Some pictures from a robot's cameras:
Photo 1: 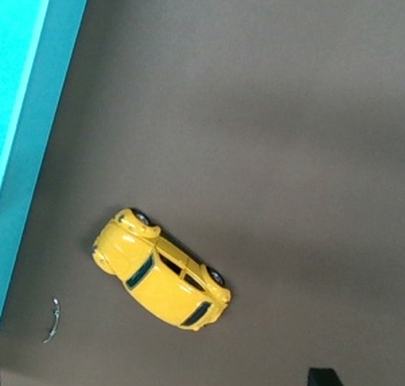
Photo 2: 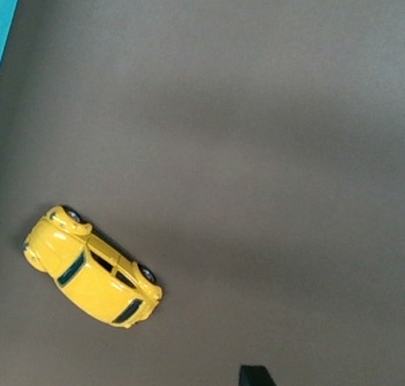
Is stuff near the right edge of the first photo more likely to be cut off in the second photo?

no

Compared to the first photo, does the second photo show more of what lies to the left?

no

